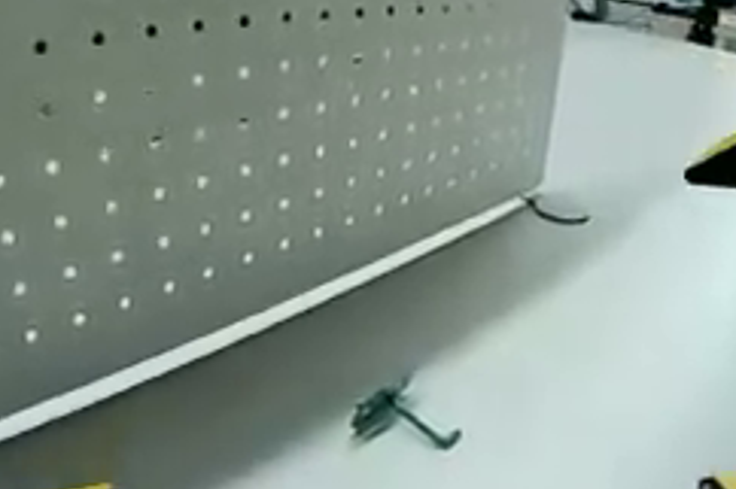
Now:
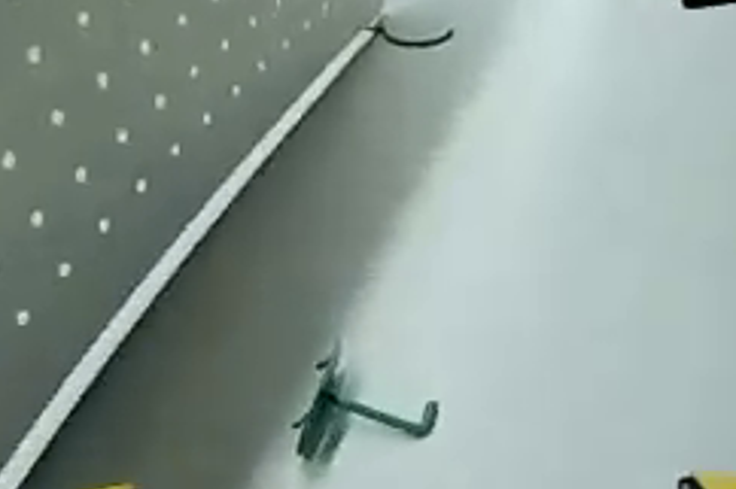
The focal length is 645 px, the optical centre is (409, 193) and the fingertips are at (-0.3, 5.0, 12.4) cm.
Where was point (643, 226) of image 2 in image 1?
[675, 373]
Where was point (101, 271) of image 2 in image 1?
[232, 287]
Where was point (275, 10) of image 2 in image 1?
[427, 163]
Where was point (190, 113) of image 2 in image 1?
[339, 211]
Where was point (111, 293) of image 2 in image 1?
[241, 305]
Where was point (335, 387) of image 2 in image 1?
[398, 397]
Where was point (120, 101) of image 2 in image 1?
[291, 180]
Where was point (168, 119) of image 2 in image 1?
[322, 208]
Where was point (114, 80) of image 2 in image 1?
[291, 164]
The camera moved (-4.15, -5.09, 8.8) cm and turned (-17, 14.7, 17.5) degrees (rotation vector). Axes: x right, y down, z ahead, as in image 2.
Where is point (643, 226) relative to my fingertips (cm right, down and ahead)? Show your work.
In image 1: (675, 373)
Lens distortion: too large to triangulate
Depth ≈ 29.0 cm
Right of the camera ≈ 11.0 cm
Down from the camera ≈ 1.5 cm
From the fingertips = (right, down, depth) - fingertips = (11.0, 1.5, 29.0) - (-0.3, 5.0, 12.4) = (11.3, -3.5, 16.6) cm
Between the fingers? no
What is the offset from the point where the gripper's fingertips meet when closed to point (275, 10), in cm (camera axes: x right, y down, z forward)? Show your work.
In image 1: (427, 163)
Lens distortion: too large to triangulate
Depth ≈ 32.9 cm
Right of the camera ≈ -7.1 cm
Down from the camera ≈ -9.8 cm
From the fingertips = (right, down, depth) - fingertips = (-7.1, -9.8, 32.9) - (-0.3, 5.0, 12.4) = (-6.8, -14.8, 20.5) cm
Between the fingers? no
